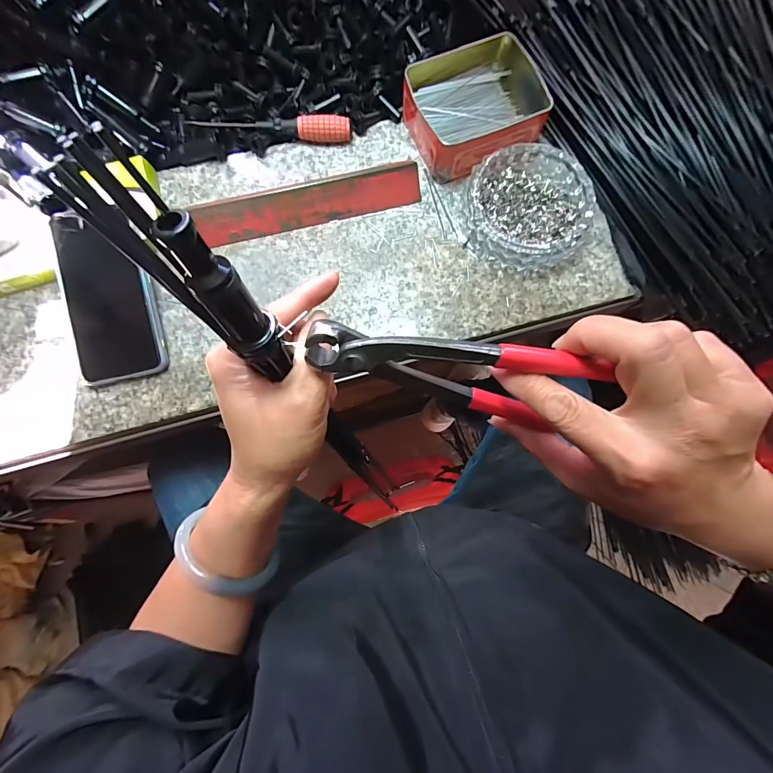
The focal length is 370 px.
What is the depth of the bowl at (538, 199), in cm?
36.3
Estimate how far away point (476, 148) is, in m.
0.35
